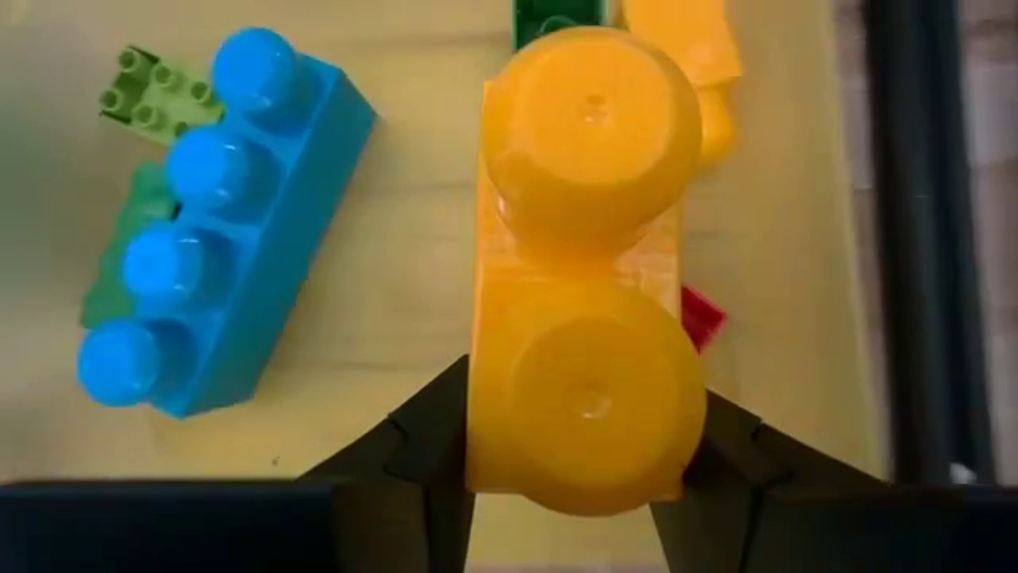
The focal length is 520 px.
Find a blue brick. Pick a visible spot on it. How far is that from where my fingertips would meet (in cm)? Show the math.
Where the fingertips would meet: at (559, 377), depth ≈ 10.9 cm
Blue brick: at (209, 287), depth ≈ 15.8 cm
Ahead = object depth − fingertip depth = 15.8 − 10.9 = 4.9 cm
Right of the fingertips ≈ -10.3 cm
Down from the fingertips ≈ -1.9 cm
Straight-line distance = √(ahead² + right² + down²) = √(4.9² + (-10.3)² + (-1.9)²) = 11.6 cm
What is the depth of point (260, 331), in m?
0.190
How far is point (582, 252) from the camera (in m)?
0.077
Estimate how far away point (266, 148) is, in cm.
16.4
